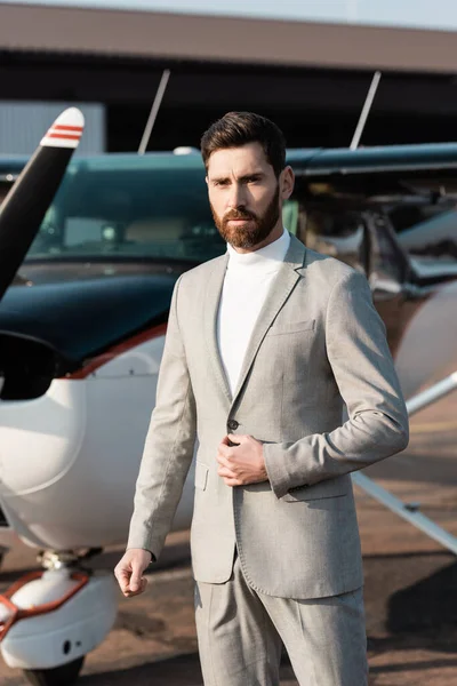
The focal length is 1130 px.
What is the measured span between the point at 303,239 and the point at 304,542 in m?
3.01

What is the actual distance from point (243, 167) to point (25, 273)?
2337mm

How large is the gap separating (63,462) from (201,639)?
1527mm

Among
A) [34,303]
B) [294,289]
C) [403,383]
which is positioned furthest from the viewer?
[403,383]

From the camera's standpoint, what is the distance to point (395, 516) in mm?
6527

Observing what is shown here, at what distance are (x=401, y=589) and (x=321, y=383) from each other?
331 centimetres

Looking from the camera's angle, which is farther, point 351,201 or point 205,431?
point 351,201

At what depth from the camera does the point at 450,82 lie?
69.9 feet

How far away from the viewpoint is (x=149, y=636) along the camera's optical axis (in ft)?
14.8

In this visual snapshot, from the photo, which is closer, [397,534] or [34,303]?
[34,303]

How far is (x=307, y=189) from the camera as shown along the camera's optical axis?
4.98 metres

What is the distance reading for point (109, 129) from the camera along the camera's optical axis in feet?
75.5

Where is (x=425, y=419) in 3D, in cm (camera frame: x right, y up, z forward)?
(176, -68, 1009)

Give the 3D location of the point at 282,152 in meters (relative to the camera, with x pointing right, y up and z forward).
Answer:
(0.10, 0.35, 2.09)

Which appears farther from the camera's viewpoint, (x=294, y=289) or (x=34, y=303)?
(x=34, y=303)

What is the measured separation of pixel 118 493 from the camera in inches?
144

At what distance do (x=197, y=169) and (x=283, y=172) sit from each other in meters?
2.73

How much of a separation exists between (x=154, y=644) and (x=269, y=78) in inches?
668

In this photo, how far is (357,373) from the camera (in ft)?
6.43

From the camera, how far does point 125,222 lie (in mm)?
4637

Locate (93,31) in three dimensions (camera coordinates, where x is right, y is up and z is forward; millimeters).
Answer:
(-2203, 5065, 18422)

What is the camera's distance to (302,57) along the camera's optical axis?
1955 cm

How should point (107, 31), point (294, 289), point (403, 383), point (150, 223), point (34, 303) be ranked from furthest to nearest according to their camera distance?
point (107, 31)
point (403, 383)
point (150, 223)
point (34, 303)
point (294, 289)
